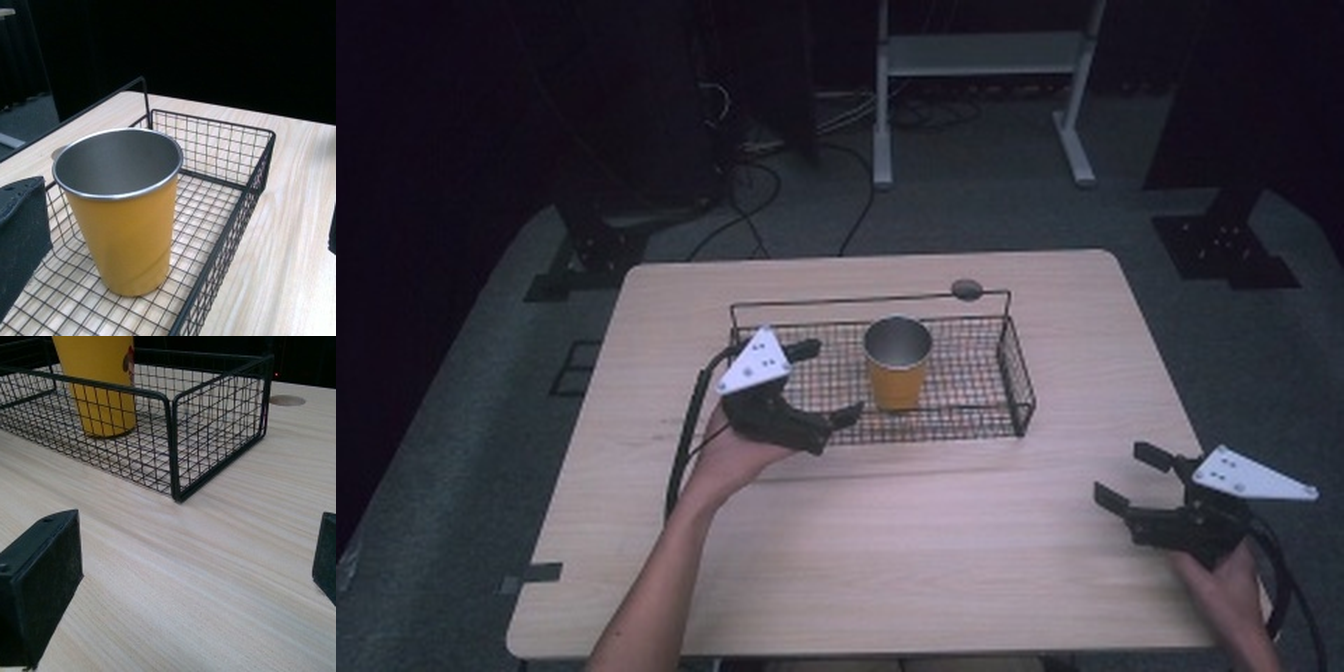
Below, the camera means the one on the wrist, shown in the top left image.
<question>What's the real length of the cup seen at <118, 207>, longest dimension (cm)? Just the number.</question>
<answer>12.0</answer>
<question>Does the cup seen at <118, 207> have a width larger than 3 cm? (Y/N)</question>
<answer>Y</answer>
